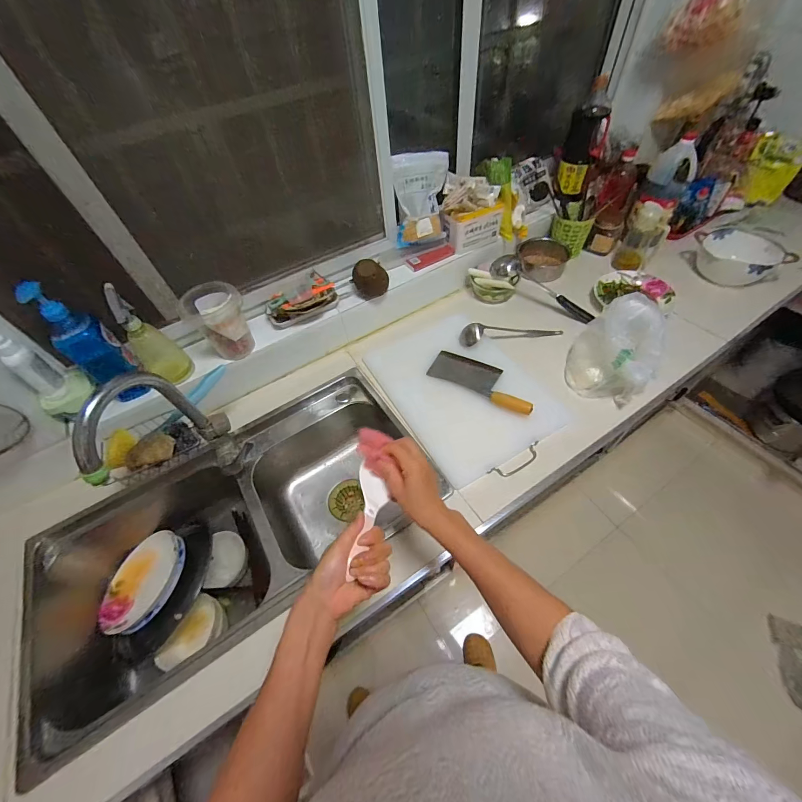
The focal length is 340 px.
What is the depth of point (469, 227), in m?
0.951
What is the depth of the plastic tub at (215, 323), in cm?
79.0
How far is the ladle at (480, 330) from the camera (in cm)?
91.3
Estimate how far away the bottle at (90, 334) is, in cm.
67.9
